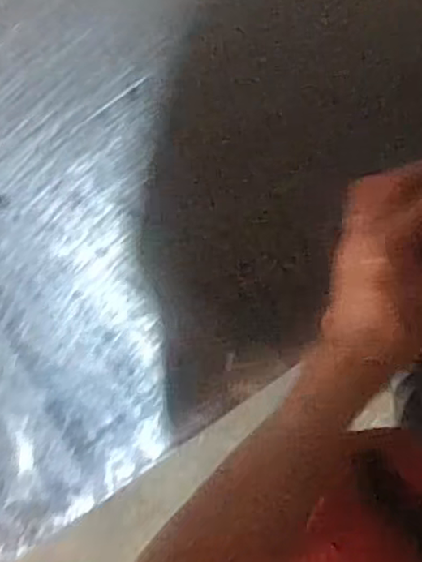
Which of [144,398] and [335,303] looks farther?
[144,398]

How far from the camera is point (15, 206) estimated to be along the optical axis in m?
0.599

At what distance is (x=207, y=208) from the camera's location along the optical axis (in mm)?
585

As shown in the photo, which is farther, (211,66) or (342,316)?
(211,66)

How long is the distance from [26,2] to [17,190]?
17.6 centimetres

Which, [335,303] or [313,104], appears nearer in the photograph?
[335,303]

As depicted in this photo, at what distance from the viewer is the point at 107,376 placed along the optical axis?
589 mm

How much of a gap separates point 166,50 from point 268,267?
22.0 cm

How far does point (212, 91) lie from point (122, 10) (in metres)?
0.109

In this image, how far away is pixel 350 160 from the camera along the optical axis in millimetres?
588

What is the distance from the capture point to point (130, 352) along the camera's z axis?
581 mm

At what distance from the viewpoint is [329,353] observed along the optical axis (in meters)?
0.428

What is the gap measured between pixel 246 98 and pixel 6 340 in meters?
0.312

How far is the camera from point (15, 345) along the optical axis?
1.991ft

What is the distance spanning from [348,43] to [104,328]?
34.6cm

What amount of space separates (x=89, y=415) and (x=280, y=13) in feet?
1.329

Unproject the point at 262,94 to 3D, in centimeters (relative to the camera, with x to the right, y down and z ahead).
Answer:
(4.9, -17.8, 58.1)

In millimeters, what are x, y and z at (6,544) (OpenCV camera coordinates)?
(-180, 230, 627)

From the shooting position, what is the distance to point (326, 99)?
22.86 inches

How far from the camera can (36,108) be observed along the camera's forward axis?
23.09 inches

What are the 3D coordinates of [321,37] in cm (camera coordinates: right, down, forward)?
(10.4, -23.0, 56.7)
